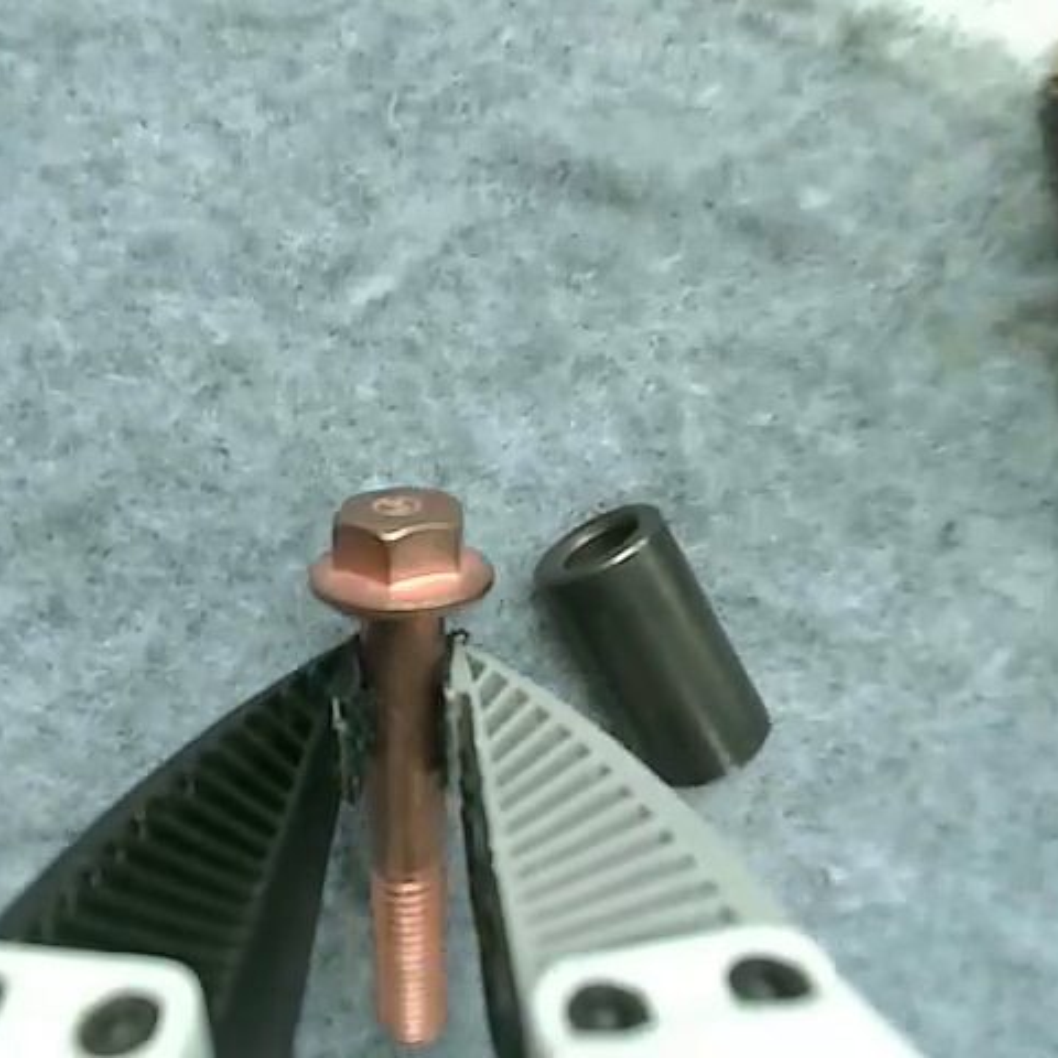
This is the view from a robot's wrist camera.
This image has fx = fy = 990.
| object length the loose sleeve (metres) | 0.04 |
| breadth of the loose sleeve (metres) | 0.02 |
| direct distance the loose sleeve at [657, 640]–the held bolt at [404, 576] (metres) | 0.03 |
